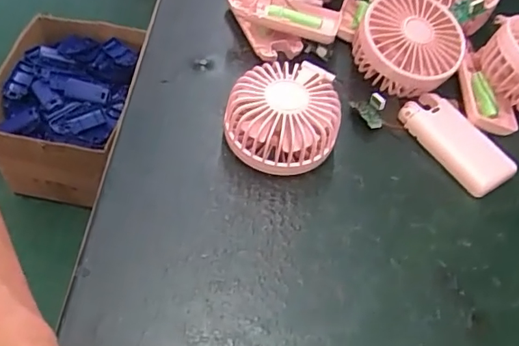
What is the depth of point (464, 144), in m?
0.40
